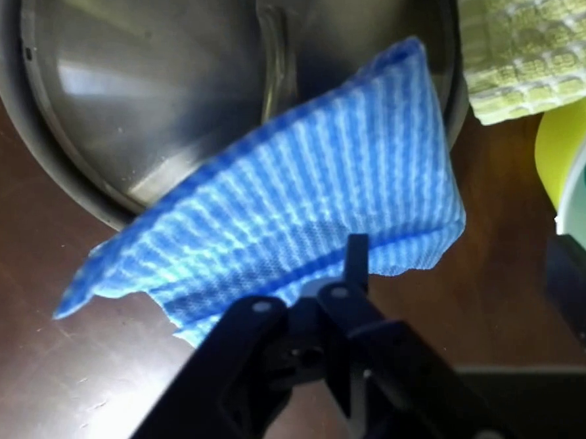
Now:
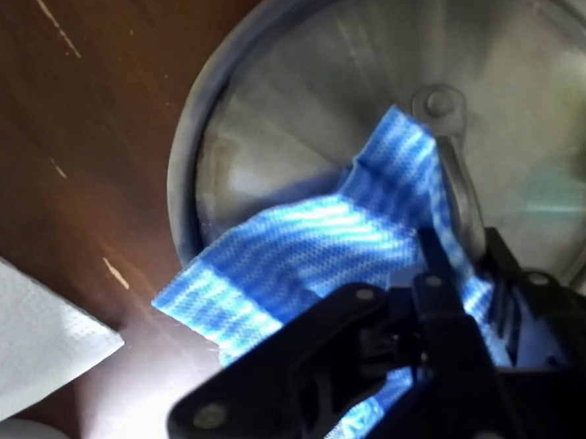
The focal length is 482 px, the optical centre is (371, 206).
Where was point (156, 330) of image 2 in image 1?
[9, 298]
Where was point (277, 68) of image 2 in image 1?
out of view
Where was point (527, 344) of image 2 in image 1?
on the gripper
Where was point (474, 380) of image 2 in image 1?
on the gripper
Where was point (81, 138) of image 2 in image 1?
out of view
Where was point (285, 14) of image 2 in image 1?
out of view
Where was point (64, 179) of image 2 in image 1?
out of view
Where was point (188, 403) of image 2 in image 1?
on the gripper
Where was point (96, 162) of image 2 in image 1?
out of view
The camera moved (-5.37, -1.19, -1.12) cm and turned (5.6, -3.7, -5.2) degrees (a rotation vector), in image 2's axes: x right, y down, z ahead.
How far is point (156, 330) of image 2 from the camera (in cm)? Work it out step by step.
Same point in image 1: (9, 298)
Lens distortion: small
With the camera's turn undone = (9, 298) rotated by (-5.6, 3.7, 5.2) degrees = (40, 311)
Parallax in x = 40 - 156 = -116 px
Pixels from centre = 40 - 371 = -331 px
Depth = (focal length · move right - pixels from centre · move ahead) / parallax = (482 · (-5.37) - (-331) · (-1.12)) / (-116) = (-2588.34 - 370.72) / (-116) = -2959.06 / (-116) = 25.5 cm
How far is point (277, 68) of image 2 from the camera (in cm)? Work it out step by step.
Same point in image 1: out of view, so can't triangulate
Depth by eye ≈ 19.5 cm
